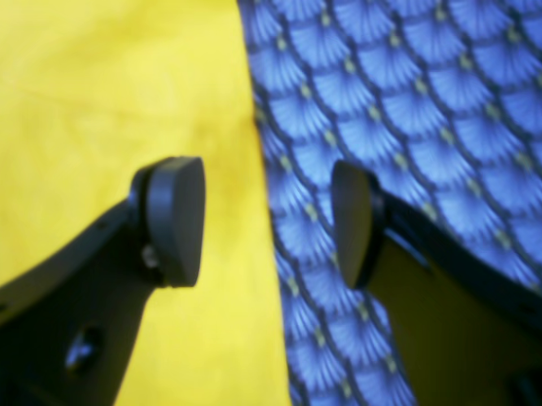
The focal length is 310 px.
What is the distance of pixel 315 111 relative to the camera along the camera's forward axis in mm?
166

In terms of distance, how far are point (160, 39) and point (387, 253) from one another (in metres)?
0.16

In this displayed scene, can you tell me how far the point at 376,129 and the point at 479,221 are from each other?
0.07m

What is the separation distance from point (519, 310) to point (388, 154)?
120 mm

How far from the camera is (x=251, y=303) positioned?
167 mm

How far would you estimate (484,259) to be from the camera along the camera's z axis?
0.529ft

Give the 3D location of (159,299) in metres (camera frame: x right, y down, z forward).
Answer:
(-0.061, 0.052, 0.167)

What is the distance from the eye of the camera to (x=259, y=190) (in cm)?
16.6

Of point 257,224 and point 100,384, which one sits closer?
point 100,384

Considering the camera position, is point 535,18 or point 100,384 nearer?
point 100,384

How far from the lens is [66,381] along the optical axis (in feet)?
0.20

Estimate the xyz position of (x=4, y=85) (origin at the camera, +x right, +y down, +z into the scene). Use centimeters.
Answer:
(-15.0, -6.6, 17.0)

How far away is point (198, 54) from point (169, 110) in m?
0.04

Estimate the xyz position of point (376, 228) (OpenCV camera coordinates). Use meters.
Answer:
(0.028, 0.007, 0.082)

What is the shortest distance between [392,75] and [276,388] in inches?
7.03

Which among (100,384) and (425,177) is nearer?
(100,384)

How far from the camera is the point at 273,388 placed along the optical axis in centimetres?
16.6

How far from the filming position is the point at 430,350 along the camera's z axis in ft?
0.23

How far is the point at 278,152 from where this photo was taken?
16.6cm

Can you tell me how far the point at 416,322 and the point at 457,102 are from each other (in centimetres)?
13.7

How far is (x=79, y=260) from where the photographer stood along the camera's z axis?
0.07 metres
